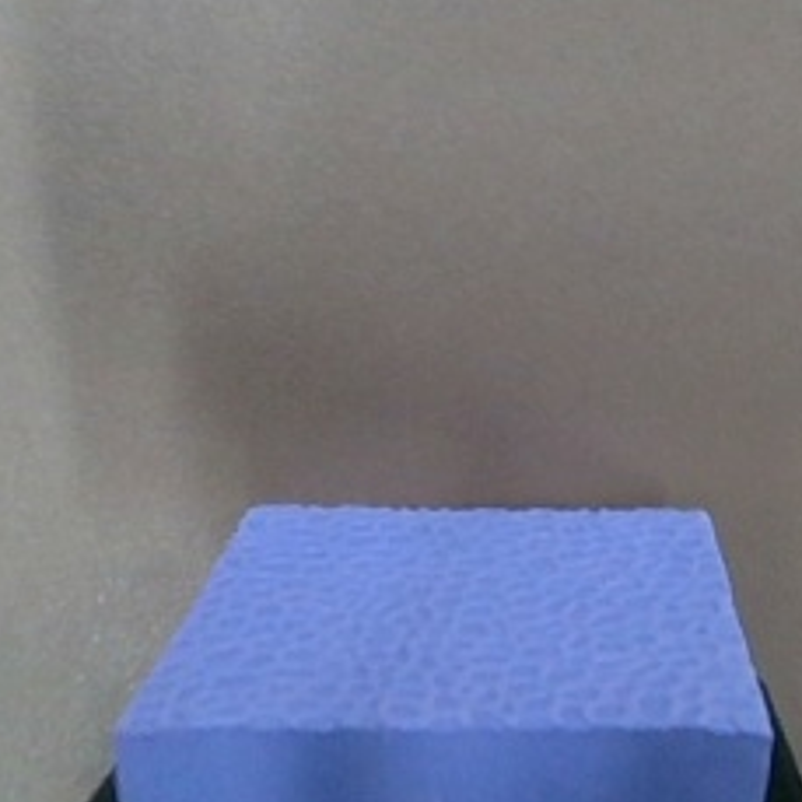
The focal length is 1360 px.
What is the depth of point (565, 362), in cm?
17.6
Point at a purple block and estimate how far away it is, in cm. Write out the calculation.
Location: (450, 751)
Endpoints: (120, 794), (761, 794)
Size in pixels = 761 − 120 = 641 px
Physical size ≈ 5.8 cm
Depth = focal length × physical size / size in pixels = 1360 × 5.8 / 641 = 12.3 cm
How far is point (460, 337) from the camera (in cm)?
17.4
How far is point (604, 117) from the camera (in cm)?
17.1
